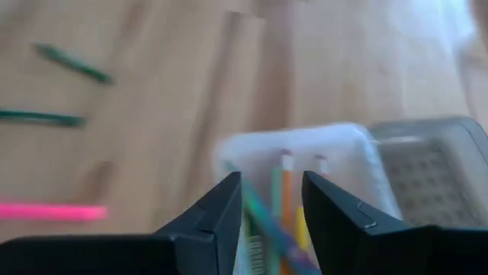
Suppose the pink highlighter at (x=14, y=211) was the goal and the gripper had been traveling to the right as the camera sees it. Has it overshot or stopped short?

overshot

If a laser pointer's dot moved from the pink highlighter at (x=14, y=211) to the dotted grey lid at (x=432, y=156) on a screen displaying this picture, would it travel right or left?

right

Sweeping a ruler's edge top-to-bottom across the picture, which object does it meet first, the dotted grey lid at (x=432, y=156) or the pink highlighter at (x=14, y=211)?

the dotted grey lid

